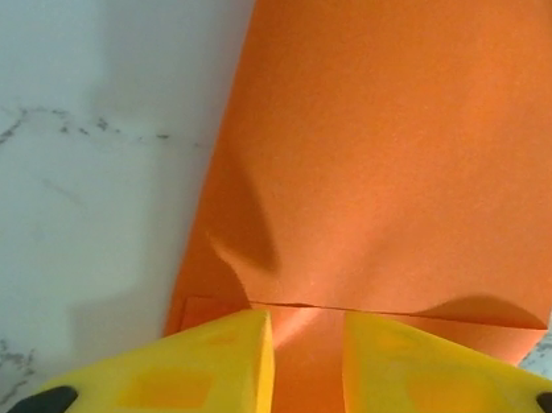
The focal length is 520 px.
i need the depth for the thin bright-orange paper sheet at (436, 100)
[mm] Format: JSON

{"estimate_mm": 102}

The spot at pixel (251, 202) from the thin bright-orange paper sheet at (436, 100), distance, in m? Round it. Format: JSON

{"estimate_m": 0.04}

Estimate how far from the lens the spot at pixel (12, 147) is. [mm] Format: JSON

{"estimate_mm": 73}

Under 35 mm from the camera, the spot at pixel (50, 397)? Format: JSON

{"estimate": false}

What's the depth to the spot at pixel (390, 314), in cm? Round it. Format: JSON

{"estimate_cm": 11}

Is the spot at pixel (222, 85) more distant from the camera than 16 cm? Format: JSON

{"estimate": false}

